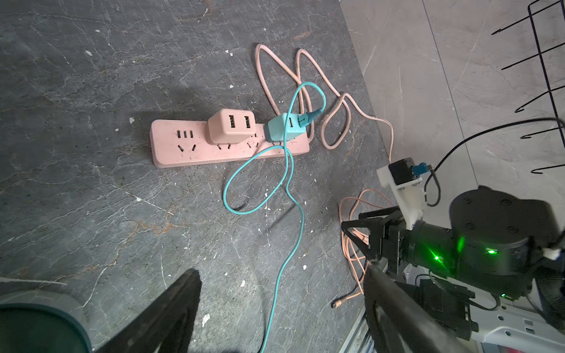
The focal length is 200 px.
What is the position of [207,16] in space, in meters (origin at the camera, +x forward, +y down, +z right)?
(0.289, -0.209, -0.109)

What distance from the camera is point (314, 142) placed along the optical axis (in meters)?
0.395

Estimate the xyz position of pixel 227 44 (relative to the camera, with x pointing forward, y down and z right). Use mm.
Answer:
(303, -179, -83)

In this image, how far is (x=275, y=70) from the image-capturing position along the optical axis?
1.182 feet

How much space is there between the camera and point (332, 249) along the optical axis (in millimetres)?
372

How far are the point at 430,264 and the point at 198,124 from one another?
1.071ft

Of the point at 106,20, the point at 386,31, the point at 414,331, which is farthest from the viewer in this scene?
the point at 386,31

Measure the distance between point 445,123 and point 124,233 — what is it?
0.738m

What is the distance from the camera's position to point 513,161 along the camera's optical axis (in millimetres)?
486

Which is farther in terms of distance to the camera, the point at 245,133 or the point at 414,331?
the point at 245,133

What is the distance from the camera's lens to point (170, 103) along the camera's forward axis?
234 millimetres

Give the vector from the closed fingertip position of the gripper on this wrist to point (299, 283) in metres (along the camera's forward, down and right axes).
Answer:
(0.213, 0.117, 0.028)

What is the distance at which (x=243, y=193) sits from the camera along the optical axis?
27.5cm

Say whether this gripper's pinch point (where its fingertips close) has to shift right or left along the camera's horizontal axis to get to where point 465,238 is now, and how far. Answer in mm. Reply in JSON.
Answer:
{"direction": "right", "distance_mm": 177}

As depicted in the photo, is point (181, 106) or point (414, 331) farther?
point (181, 106)

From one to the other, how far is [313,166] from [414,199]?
16.9cm

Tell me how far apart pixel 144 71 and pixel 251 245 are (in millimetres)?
235

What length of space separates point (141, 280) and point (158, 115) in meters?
0.160

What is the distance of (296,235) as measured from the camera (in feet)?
1.055

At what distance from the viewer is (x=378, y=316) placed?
8.1 cm

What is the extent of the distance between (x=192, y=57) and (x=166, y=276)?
250 mm

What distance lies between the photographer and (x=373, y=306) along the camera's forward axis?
87 mm

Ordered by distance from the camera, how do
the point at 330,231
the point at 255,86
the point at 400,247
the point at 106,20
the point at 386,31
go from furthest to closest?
the point at 386,31 → the point at 330,231 → the point at 255,86 → the point at 400,247 → the point at 106,20

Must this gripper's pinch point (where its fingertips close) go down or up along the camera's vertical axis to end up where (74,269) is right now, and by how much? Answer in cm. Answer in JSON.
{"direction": "down", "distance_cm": 2.8}

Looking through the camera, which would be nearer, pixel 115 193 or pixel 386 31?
pixel 115 193

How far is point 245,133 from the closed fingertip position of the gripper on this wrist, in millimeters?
147

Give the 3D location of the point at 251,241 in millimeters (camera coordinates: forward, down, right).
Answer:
(269, 93, -41)
